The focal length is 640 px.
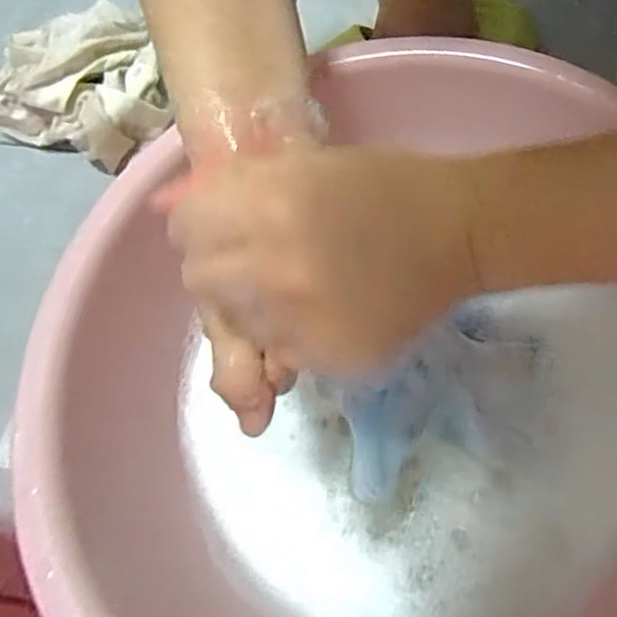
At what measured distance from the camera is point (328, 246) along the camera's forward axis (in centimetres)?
20.9

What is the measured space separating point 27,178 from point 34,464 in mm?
324

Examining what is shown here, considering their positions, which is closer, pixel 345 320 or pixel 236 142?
pixel 345 320

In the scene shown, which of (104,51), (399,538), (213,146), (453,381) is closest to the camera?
(213,146)

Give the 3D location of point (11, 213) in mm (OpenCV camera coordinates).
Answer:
(-225, -83, 552)

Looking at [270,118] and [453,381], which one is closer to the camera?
[270,118]

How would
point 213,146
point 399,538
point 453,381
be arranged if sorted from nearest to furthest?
1. point 213,146
2. point 453,381
3. point 399,538

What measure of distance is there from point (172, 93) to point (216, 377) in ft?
0.382

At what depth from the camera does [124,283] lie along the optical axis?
36.4cm

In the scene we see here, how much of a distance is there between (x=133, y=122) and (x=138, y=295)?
0.211m

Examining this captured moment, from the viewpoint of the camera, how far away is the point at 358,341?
22.0 cm

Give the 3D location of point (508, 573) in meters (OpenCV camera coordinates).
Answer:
(0.107, 0.132, 0.345)

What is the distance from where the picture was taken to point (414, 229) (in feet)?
0.706

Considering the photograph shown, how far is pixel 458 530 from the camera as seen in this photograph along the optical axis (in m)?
0.361

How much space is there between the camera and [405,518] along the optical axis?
0.373 meters

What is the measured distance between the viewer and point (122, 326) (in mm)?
366

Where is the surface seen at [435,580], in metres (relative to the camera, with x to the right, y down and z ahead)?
(0.070, 0.136, 0.356)

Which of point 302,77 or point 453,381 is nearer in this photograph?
point 302,77

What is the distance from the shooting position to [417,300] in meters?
0.223

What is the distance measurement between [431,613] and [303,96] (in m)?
0.265

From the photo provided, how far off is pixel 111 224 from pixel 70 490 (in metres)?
0.126

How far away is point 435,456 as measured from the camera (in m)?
0.373

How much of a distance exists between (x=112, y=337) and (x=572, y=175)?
0.806ft
